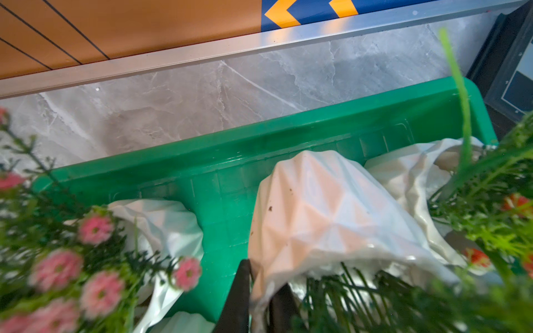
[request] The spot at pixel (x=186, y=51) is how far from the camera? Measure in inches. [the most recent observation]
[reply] 9.4
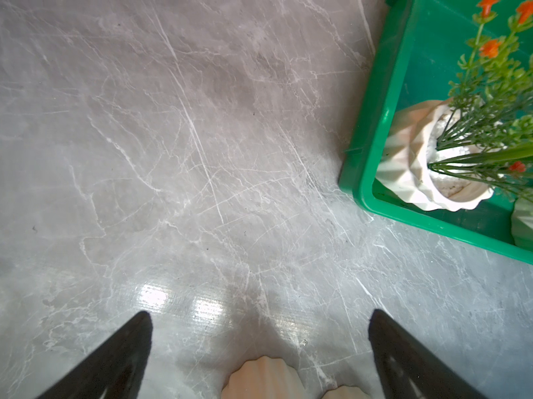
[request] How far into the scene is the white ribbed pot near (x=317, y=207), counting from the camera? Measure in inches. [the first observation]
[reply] 3.2
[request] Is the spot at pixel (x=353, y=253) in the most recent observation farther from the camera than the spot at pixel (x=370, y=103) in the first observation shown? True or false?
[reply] True
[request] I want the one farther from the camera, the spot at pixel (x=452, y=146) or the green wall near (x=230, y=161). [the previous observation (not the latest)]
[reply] green wall near (x=230, y=161)
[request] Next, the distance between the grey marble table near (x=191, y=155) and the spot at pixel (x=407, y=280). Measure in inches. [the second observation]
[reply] 11.1
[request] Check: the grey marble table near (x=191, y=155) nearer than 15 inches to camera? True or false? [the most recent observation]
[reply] True
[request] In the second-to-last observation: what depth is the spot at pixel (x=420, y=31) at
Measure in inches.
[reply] 9.2
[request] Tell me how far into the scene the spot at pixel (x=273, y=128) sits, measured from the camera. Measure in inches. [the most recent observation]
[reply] 8.9
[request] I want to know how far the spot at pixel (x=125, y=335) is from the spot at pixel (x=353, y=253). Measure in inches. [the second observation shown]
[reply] 9.2
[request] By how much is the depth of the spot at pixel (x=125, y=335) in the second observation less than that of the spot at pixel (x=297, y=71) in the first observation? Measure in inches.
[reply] 5.8
